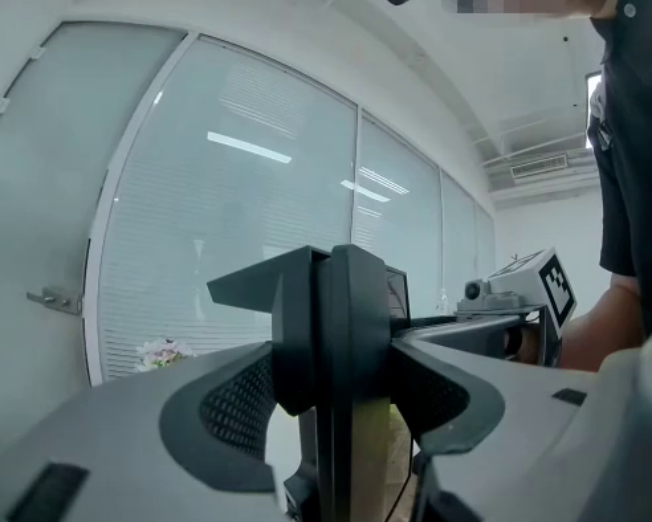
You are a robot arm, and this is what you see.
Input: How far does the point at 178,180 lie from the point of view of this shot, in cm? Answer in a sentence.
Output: From where the picture was taken, the point at 178,180 is about 64.2 centimetres away.
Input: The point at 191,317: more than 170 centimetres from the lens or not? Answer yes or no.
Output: no
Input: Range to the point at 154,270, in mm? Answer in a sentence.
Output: Relative to the camera, the point at 154,270 sits at a depth of 610 millimetres.
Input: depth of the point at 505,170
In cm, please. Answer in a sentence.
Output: The z-distance from the camera to the point at 505,170 is 241.8 centimetres.
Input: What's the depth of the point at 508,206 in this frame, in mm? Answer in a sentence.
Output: In camera coordinates, the point at 508,206 has a depth of 2559 millimetres.
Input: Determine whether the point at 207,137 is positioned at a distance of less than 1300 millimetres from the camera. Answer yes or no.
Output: yes
